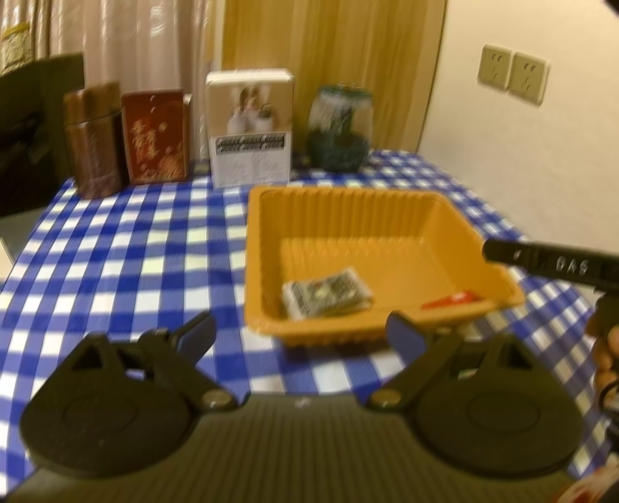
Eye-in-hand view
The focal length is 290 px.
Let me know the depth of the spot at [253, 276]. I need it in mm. Around 227 millimeters.
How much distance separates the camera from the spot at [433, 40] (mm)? Around 514 millimeters.
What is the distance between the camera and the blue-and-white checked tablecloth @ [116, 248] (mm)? Around 322 millimeters.
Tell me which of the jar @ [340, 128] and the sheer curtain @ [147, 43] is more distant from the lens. The sheer curtain.
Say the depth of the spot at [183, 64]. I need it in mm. Around 1040 millimeters.
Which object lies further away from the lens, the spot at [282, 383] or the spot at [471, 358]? The spot at [282, 383].
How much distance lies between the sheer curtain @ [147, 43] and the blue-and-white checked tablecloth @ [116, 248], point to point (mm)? Around 1187 millimeters.
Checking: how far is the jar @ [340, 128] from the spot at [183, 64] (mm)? Around 1025 millimeters.
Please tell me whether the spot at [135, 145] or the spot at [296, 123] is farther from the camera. The spot at [296, 123].
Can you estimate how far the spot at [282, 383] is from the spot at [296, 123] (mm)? Around 503 millimeters.
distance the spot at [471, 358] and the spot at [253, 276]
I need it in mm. Around 177 millimeters.
